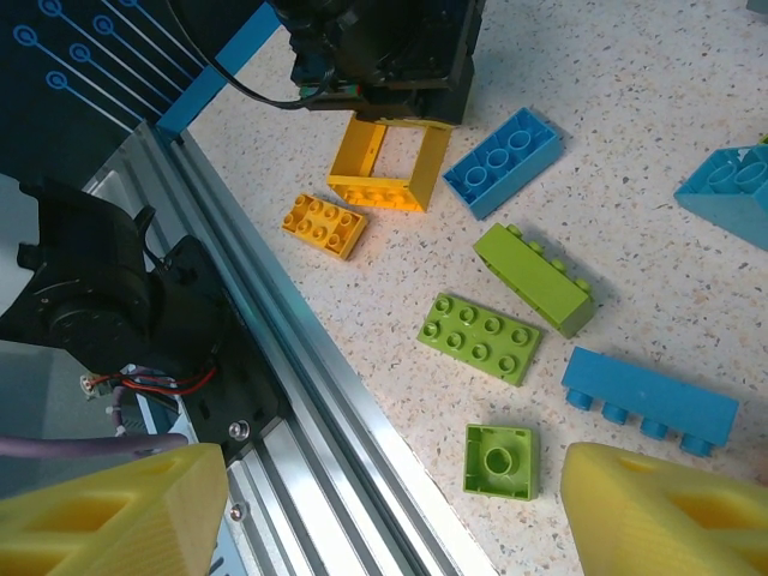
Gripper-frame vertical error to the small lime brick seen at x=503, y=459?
0.099m down
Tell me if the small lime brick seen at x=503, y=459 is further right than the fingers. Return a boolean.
True
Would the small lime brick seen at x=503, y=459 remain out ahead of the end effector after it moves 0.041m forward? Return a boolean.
True
